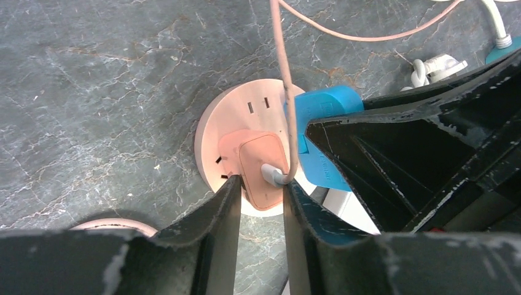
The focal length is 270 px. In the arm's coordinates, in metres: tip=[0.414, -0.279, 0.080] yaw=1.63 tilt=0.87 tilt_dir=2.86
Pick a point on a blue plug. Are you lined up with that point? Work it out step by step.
Blue plug: pixel (332, 101)
Going straight down, the gripper lands at: (261, 181)
Error right in the picture ~ 0.038 m
Error up in the picture ~ 0.045 m
Picture right, in the arm's axes = (cos(yaw), sin(yaw)) = (cos(1.63), sin(1.63)) = (-0.059, 0.998)
Picture up, in the arm's axes = (-sin(yaw), cos(yaw)) = (-0.998, -0.059)
Move = error right * picture right + error up * picture up = 0.038 * (-0.059, 0.998) + 0.045 * (-0.998, -0.059) = (-0.047, 0.035) m
Target = tip + move = (0.414, -0.279) + (-0.047, 0.035) = (0.367, -0.244) m
Length of the move = sqrt((-0.047)**2 + 0.035**2) = 0.059 m
Lined up (within 0.02 m)? 0.059 >= 0.02, so no
